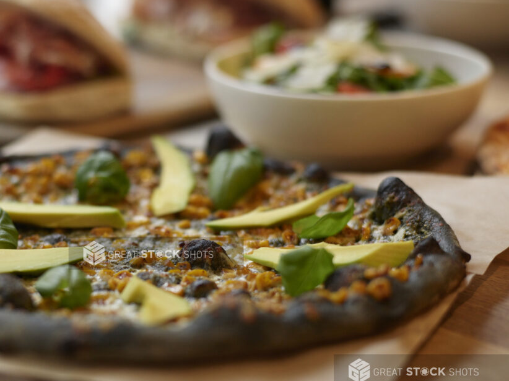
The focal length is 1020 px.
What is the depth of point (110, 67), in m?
0.767
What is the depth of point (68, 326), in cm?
41.6
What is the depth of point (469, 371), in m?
0.435
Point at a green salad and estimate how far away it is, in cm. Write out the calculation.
Location: (336, 62)
Endpoints: (252, 54), (454, 79)
Size in pixels = sqrt((454 - 252)**2 + (79 - 54)**2) = 204 px
Real size ~ 13.1 cm
Depth = focal length * real size / size in pixels = 1020 * 13.1 / 204 = 65.5 cm
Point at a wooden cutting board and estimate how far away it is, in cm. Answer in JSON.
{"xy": [147, 111], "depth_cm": 75.8}
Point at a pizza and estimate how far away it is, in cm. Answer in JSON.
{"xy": [159, 252], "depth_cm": 49.6}
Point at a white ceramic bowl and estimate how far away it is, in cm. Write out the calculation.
Location: (350, 114)
Endpoints: (221, 115), (478, 101)
Size in pixels = sqrt((478 - 221)**2 + (115 - 101)**2) = 257 px
Real size ~ 15.7 cm
Depth = focal length * real size / size in pixels = 1020 * 15.7 / 257 = 62.3 cm
